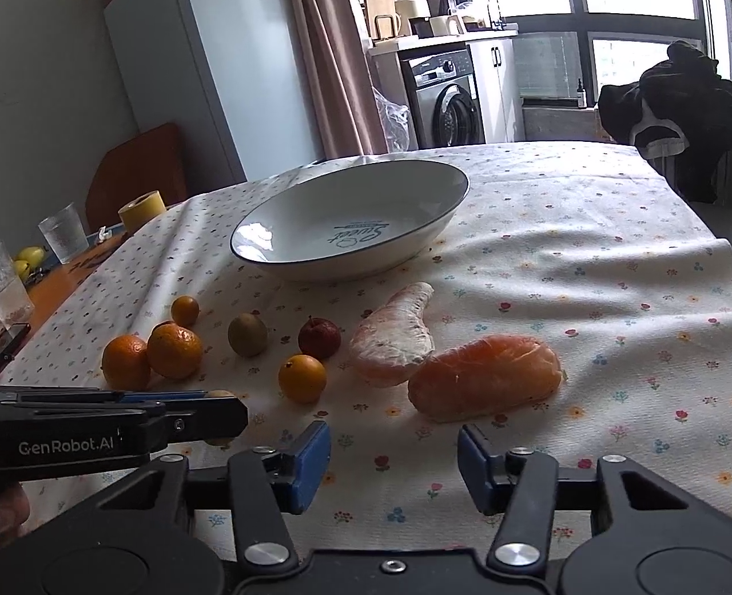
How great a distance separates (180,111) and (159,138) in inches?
4.42

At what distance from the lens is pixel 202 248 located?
0.475 metres

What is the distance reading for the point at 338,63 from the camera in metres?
1.251

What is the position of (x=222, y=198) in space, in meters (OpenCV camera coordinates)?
(-0.235, -0.163, 0.659)

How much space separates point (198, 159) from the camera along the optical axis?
1.205 m

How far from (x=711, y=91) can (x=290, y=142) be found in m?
1.244

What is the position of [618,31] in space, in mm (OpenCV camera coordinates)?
(1521, -1704, 1928)

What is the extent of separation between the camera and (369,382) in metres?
0.202

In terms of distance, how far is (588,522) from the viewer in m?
0.131

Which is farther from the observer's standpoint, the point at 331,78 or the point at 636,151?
the point at 331,78

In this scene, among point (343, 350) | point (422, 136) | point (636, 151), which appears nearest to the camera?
point (343, 350)

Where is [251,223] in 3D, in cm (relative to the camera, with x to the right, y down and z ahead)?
(-10.9, -7.0, 39.2)

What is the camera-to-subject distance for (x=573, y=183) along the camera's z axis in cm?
38.4

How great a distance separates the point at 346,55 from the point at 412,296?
131.0 cm

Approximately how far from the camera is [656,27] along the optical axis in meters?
1.747

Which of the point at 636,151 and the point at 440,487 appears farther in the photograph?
the point at 636,151

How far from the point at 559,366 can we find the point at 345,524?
0.124 m

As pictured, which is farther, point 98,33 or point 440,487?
point 98,33

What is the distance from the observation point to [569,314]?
233 millimetres

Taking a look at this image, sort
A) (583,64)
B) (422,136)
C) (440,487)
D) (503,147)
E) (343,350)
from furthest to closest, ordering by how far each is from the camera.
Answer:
(583,64), (422,136), (503,147), (343,350), (440,487)

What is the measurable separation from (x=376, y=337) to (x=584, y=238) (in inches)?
7.49

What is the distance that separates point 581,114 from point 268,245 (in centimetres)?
266.7

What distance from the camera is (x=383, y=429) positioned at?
200 mm
